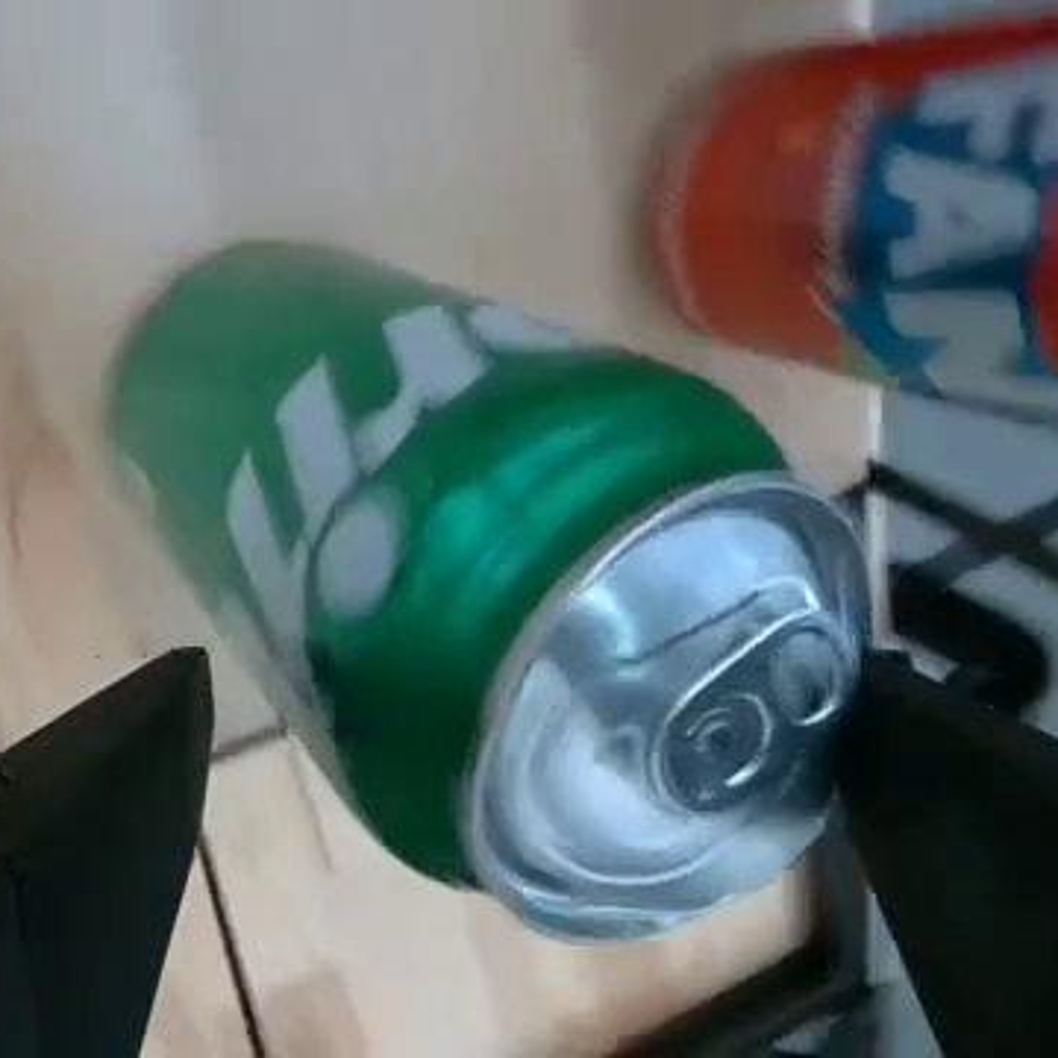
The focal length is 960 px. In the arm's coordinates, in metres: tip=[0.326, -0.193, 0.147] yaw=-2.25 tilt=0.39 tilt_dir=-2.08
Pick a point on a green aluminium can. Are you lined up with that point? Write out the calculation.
Green aluminium can: at (430, 636)
Spot straight below the gripper: (526, 694)
Offset right in the image: about -0.017 m
Offset up in the image: about 0.017 m
Image right, in the arm's axes = (cos(yaw), sin(yaw)) = (cos(-2.25), sin(-2.25)) = (-0.628, -0.778)
Image up, in the arm's axes = (-sin(yaw), cos(yaw)) = (0.778, -0.628)
Move = offset right * image right + offset up * image up = -0.017 * (-0.628, -0.778) + 0.017 * (0.778, -0.628) = (0.024, 0.003) m
New position = tip + move = (0.326, -0.193) + (0.024, 0.003) = (0.350, -0.190) m
Length of the move = sqrt(0.024^2 + 0.003^2) = 0.024 m
Lined up (within 0.02 m)? 0.024 >= 0.02, so no
